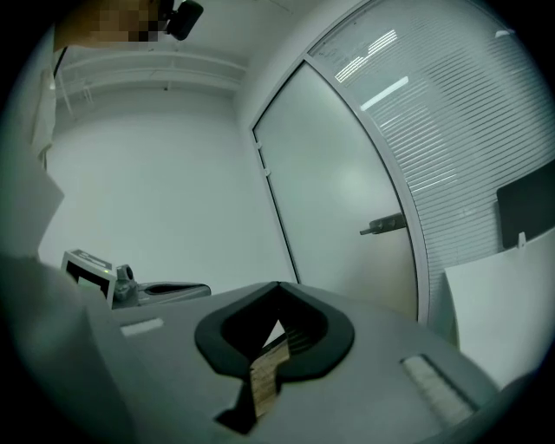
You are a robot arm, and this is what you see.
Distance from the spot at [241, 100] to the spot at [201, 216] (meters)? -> Close to 1.711m.
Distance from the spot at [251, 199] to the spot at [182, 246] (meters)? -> Close to 0.786m.
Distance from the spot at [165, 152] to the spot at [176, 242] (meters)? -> Close to 0.957m.
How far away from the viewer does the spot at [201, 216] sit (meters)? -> Around 1.067m.
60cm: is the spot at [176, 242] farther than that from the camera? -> Yep.
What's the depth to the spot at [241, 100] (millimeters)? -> 1430mm.
